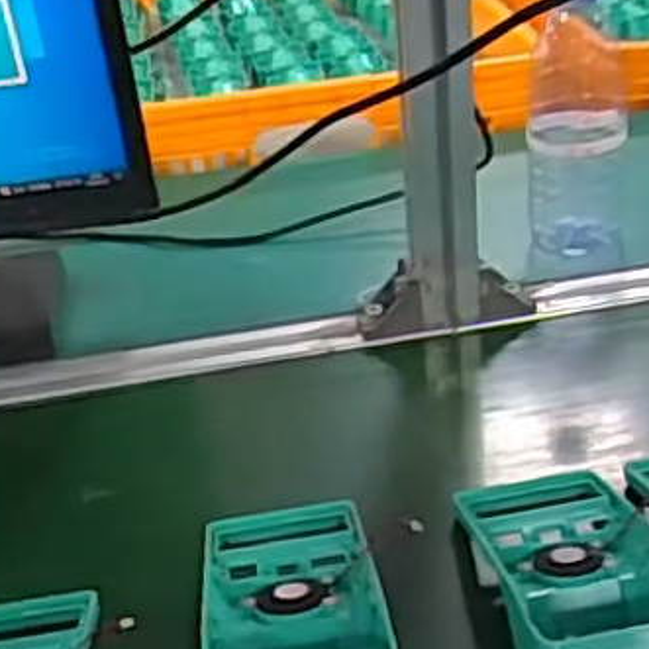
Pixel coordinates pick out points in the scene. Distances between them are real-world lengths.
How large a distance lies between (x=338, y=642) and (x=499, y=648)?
0.249 ft

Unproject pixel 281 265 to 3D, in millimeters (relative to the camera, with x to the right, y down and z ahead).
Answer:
(-32, -44, 870)

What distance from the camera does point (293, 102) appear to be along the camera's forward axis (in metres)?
1.04

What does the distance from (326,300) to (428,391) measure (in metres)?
0.10

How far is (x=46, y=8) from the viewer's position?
744 mm

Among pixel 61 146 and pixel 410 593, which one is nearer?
pixel 410 593

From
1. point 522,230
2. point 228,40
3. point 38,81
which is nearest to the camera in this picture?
point 38,81

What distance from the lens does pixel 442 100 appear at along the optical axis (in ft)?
2.30

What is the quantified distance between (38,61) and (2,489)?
291 millimetres

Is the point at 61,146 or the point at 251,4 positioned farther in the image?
the point at 251,4

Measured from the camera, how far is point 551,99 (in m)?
0.83

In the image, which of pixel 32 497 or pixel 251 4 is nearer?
pixel 32 497

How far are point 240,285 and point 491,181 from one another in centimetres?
20.6

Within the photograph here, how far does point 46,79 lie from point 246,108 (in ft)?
1.03

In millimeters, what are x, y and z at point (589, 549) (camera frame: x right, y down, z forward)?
(128, 109, 554)

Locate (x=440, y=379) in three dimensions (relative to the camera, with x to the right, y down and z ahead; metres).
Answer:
(0.079, 0.037, 0.788)

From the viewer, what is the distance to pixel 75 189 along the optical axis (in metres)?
0.82

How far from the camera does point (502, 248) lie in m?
0.89

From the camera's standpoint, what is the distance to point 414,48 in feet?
2.26

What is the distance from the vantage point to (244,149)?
41.85 inches

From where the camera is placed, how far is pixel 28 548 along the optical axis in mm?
804

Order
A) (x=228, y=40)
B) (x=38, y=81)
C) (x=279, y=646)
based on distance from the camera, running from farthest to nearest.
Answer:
(x=228, y=40), (x=38, y=81), (x=279, y=646)

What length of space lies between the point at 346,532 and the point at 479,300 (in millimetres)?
243
